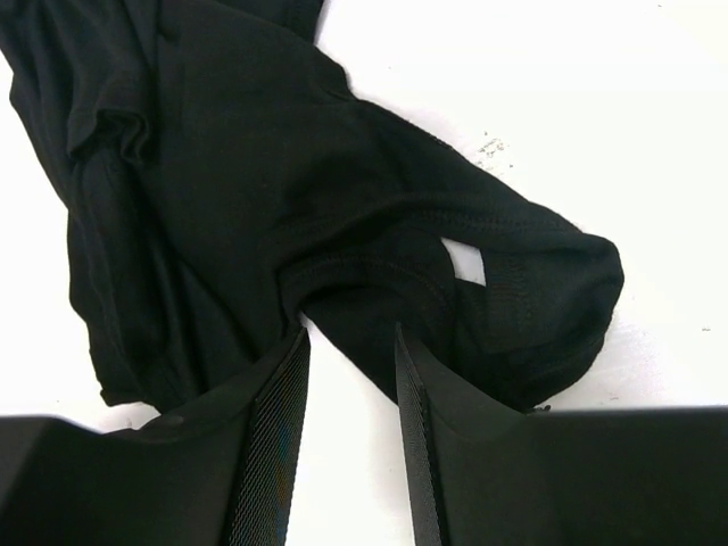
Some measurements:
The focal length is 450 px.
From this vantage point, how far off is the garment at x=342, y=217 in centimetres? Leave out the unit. 17.8
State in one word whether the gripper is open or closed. Open
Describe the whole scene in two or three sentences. A crumpled black piece of clothing lies on a plain white surface, running from the upper left towards the lower right. Two dark gripper fingers with ridged inner faces reach in from the bottom edge. A few small dark marks are visible on the white surface to the upper right.
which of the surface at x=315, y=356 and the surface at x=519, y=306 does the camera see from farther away surface at x=315, y=356
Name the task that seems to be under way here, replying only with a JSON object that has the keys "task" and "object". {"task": "handling or folding cloth", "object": "black garment"}
